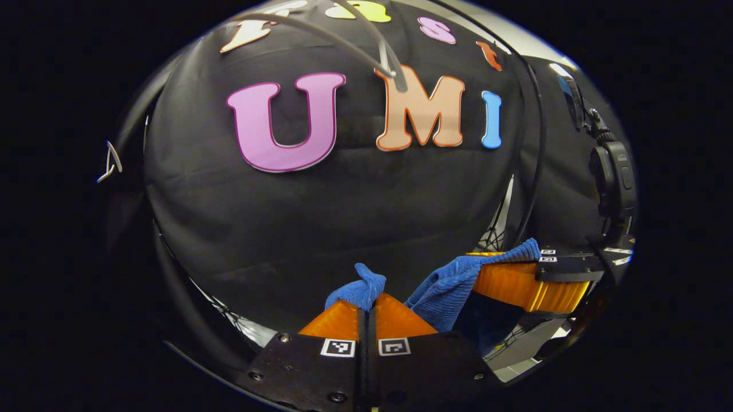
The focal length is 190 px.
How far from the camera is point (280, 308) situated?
55.8 cm

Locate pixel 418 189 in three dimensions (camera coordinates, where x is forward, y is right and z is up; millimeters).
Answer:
(534, 157, 72)

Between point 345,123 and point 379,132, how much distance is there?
0.09 m

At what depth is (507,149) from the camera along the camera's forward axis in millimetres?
564

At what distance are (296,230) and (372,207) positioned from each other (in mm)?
229

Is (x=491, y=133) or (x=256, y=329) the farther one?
(x=256, y=329)

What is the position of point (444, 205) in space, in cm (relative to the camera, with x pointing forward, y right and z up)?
(58.7, 26.4, 1.9)

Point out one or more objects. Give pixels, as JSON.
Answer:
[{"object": "blue garment", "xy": [446, 289]}]

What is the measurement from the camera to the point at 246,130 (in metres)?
0.34

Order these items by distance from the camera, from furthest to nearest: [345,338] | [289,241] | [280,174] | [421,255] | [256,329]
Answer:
[256,329]
[421,255]
[289,241]
[280,174]
[345,338]

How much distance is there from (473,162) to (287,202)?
24.47 inches

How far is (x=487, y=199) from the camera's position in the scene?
63.0cm

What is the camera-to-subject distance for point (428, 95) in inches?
16.19

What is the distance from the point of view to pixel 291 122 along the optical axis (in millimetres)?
369

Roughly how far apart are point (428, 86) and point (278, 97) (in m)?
0.41

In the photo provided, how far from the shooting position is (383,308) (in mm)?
108

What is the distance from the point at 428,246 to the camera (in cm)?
64.1

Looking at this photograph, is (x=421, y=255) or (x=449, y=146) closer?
(x=449, y=146)
